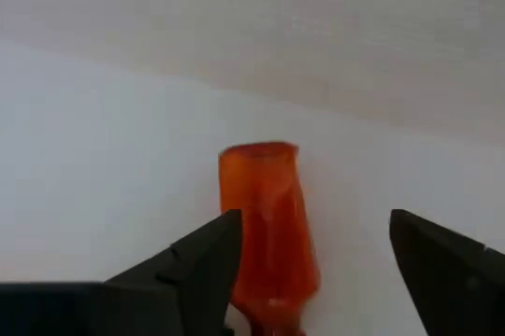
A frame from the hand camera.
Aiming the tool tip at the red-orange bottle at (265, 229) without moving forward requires 0.02 metres left and 0.01 metres down.
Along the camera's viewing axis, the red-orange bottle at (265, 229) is 0.12 metres out.
